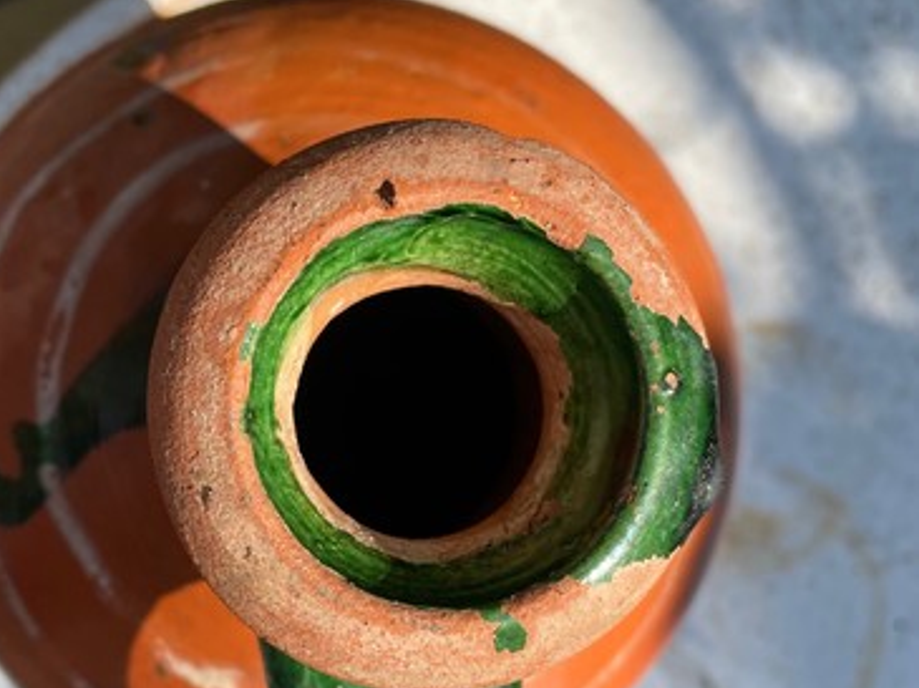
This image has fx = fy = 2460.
In reality, the jar mouth opening seen at x=512, y=432 is 8.2 centimetres wide.
The actual distance between the jar mouth opening seen at x=512, y=432 and the orange glazed pottery seen at x=328, y=487 is close to 4.3 centimetres.
The camera sees the jar mouth opening seen at x=512, y=432 at a depth of 54.6 centimetres.
